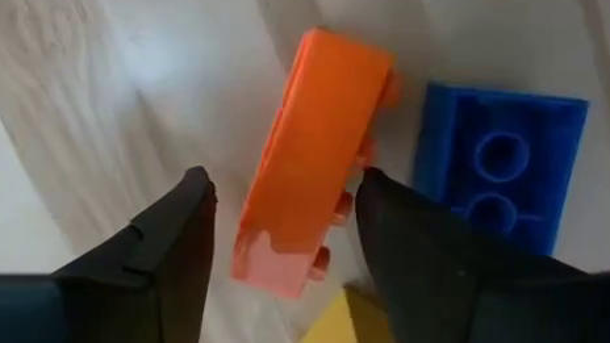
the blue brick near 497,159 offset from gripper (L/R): 5.2 centimeters right
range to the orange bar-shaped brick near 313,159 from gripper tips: 1.3 centimeters
